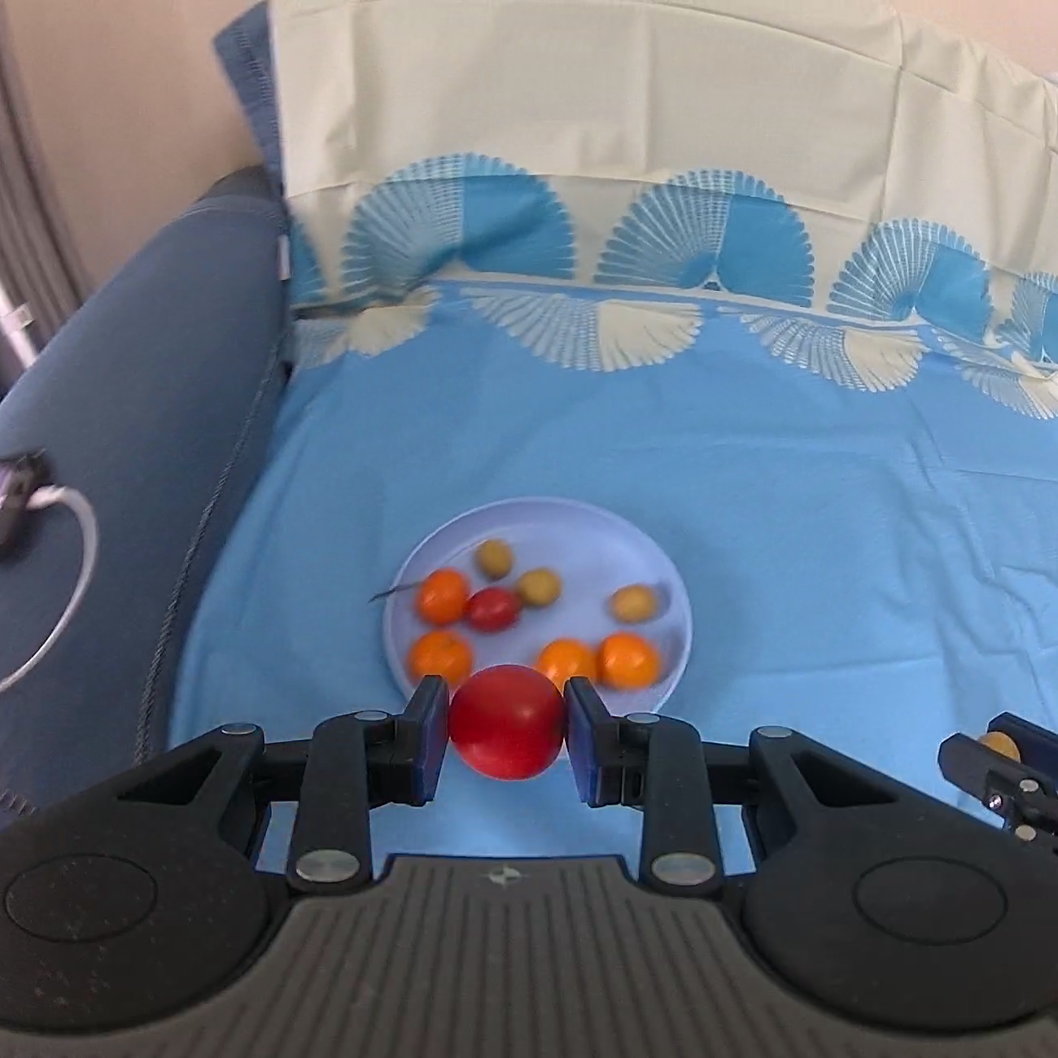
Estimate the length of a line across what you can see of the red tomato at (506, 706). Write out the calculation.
True span ~ 2.7 cm
Opposite edges: (506, 665), (506, 779)
Span in pixels = 779 - 665 = 114 px
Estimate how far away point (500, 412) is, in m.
0.53
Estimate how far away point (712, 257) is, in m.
0.61
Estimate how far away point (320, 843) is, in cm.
6.4
